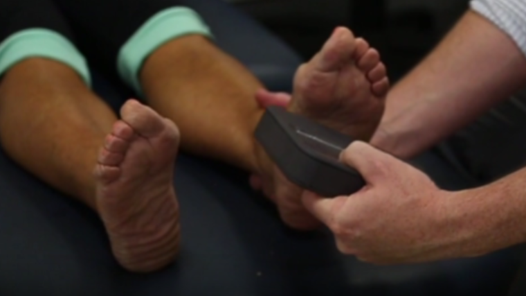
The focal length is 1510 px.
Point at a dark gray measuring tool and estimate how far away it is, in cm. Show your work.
Position in the image: (308, 152)
Opposite edges: (264, 118), (356, 191)
Size in the image = sqrt((356 - 264)^2 + (191 - 118)^2) = 117 px
True size: about 14.0 cm
Distance = focal length * true size / size in the image = 1510 * 14.0 / 117 = 180.7 cm
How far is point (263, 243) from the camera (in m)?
1.86
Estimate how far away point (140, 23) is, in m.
2.10
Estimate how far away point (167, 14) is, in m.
2.10
